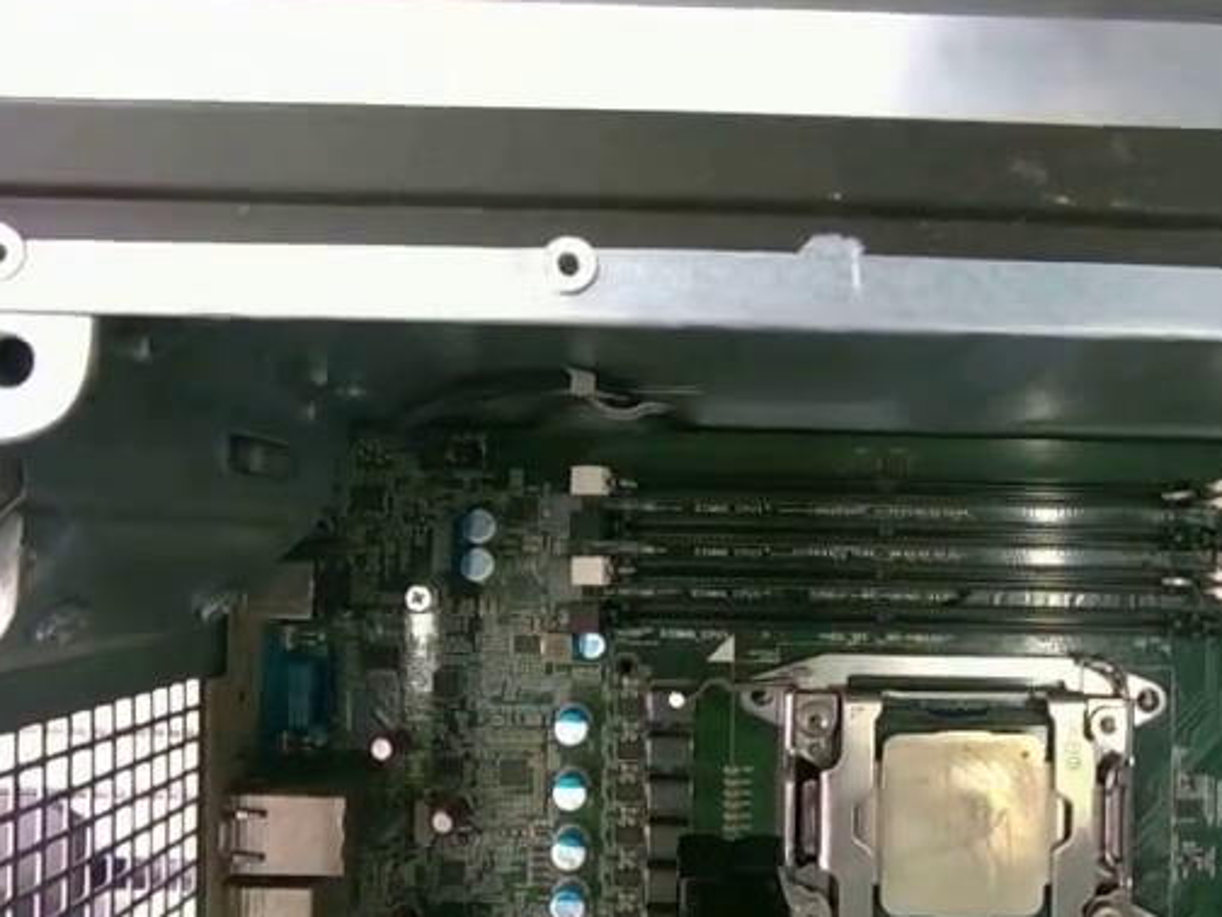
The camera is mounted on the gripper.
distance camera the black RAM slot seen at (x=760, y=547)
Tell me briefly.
The camera sees the black RAM slot seen at (x=760, y=547) at a depth of 9.1 inches.
